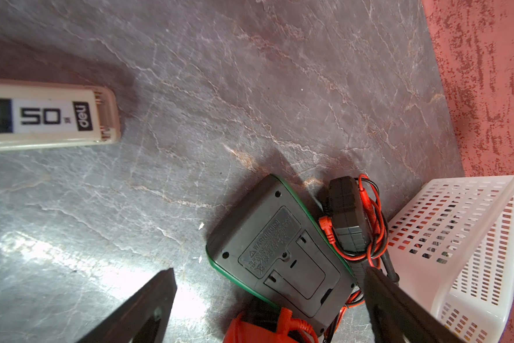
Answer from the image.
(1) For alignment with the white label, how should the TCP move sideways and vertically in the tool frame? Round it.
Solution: Left by 0.10 metres, up by 0.07 metres.
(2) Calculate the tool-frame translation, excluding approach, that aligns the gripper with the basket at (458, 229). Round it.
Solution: Right by 0.22 metres, down by 0.07 metres.
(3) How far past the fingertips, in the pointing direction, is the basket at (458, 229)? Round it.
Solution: 0.11 metres.
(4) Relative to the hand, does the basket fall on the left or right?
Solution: Right.
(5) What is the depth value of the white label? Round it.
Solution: 0.09 metres.
